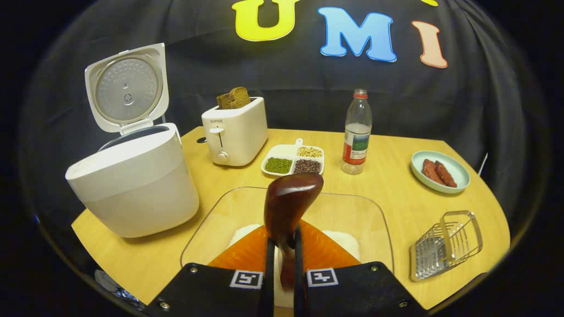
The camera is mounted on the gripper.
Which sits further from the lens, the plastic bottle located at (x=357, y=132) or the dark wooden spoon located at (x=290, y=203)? the plastic bottle
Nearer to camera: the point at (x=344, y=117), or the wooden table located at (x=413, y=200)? the wooden table located at (x=413, y=200)
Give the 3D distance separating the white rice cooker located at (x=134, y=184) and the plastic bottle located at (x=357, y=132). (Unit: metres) 0.433m
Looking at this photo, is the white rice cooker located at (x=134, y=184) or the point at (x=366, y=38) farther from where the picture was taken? the point at (x=366, y=38)
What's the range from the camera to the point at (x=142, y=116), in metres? 0.335m
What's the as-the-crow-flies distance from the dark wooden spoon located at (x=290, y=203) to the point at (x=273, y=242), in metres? 0.047m
